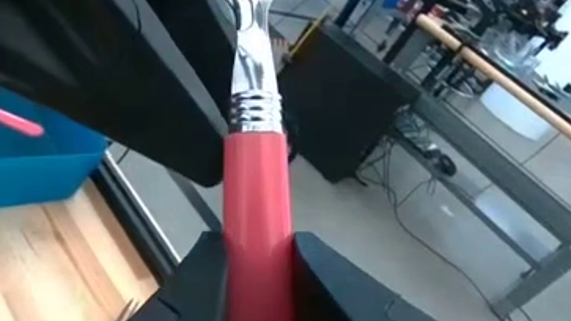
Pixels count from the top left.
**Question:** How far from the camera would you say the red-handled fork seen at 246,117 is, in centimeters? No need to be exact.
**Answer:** 11 centimeters.

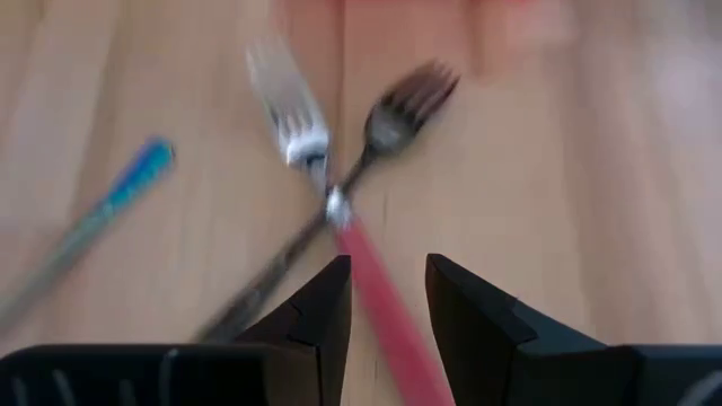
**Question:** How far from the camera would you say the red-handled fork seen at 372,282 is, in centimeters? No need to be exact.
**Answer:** 16 centimeters.

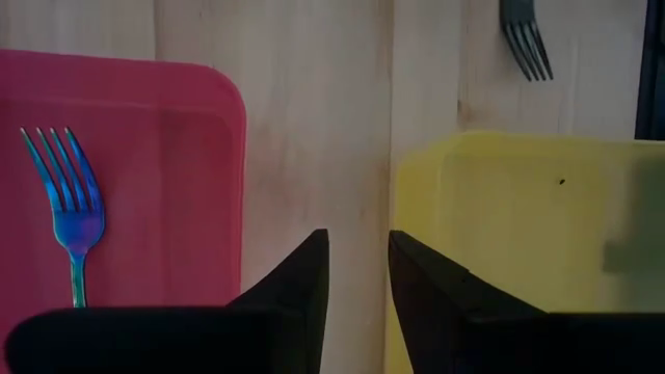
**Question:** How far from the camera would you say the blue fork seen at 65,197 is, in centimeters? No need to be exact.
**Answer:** 18 centimeters.

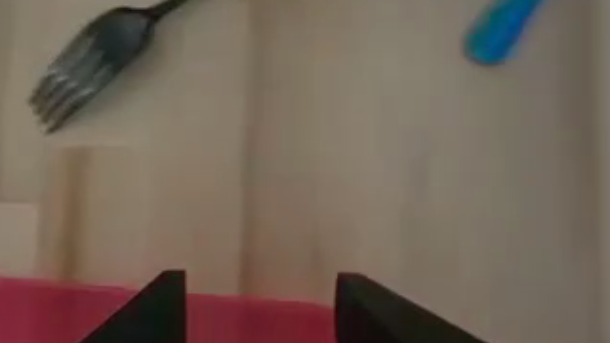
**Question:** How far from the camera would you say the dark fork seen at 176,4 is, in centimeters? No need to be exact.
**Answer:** 27 centimeters.

